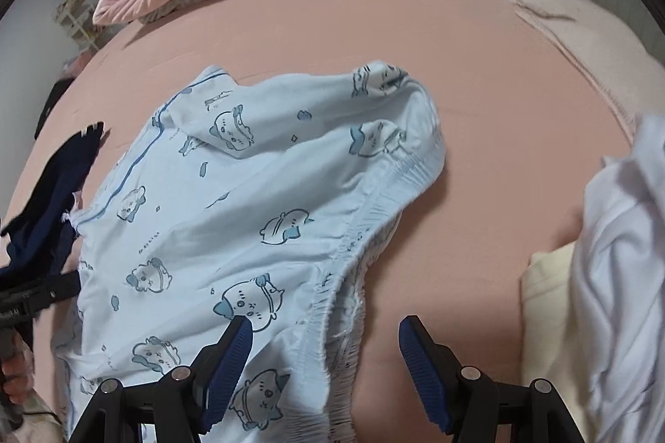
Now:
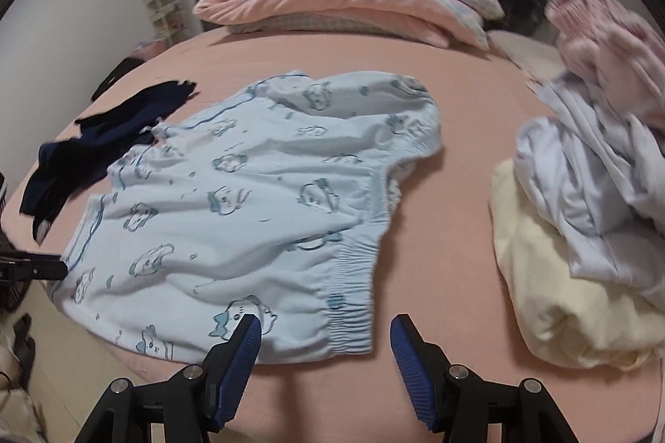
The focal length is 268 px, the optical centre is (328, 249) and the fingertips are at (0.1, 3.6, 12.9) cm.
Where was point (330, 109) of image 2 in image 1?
[256, 145]
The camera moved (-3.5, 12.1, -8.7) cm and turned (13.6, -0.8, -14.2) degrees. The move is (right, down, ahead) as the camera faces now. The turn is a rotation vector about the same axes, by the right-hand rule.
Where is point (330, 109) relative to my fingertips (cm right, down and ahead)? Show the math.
Match in image 1: (256, 145)
Lens distortion: too large to triangulate
Depth ≈ 26.5 cm
Right of the camera ≈ 0.2 cm
Down from the camera ≈ -15.2 cm
Offset = (right, down, depth) - fingertips = (0.2, -15.2, 26.5) - (0.1, 3.6, 12.9) = (0.1, -18.8, 13.6) cm
Between the fingers? no
